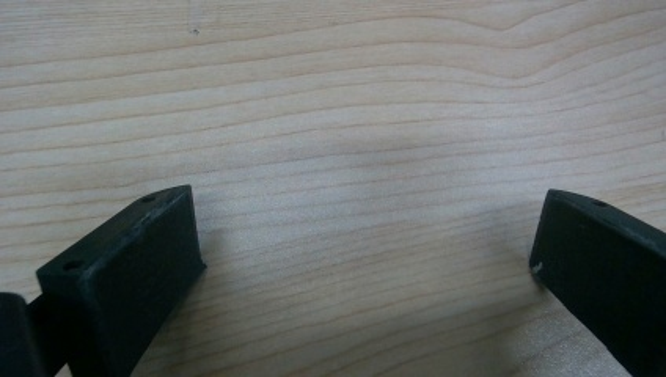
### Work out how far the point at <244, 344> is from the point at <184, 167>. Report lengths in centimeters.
5.7 cm

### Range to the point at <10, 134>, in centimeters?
11.2 cm

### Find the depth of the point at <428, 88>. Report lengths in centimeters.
12.1 cm

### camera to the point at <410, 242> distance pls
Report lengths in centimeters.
9.8 cm

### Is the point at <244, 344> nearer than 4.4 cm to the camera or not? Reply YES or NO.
NO

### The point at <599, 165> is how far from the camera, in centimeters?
10.9 cm

